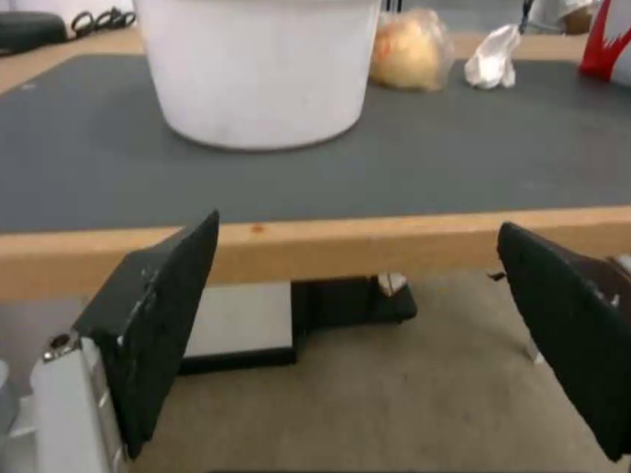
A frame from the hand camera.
Who is nearer to the camera, the beige ball seen at (412, 49) or point (132, 422)? Format: JSON Answer: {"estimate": "point (132, 422)"}
Estimate how far from the lens point (455, 212) is. Use centimetres. Format: JSON Answer: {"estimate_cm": 24.2}
What distance separates point (479, 355) from the camera? Use centimetres. Format: JSON Answer: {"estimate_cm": 118.2}
Checking: how far is point (479, 355) from point (132, 422)? Use centimetres. Format: JSON Answer: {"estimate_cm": 127.3}
